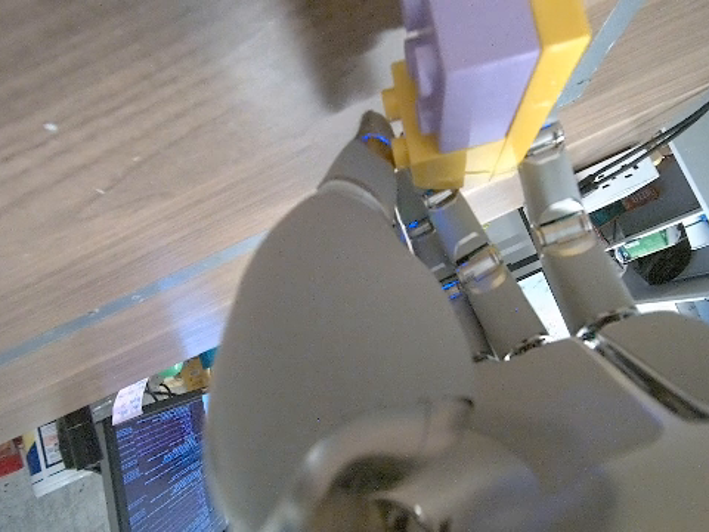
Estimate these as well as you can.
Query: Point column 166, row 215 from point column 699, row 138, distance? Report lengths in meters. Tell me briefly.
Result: The distance is about 1.550m.
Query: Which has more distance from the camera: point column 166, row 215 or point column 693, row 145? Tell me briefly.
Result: The more distant is point column 693, row 145.
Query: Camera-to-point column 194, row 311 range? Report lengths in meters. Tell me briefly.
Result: 0.312m from the camera.
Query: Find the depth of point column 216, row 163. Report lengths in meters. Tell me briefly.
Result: It's 0.145m away.
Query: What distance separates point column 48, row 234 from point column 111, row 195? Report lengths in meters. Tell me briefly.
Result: roughly 0.033m
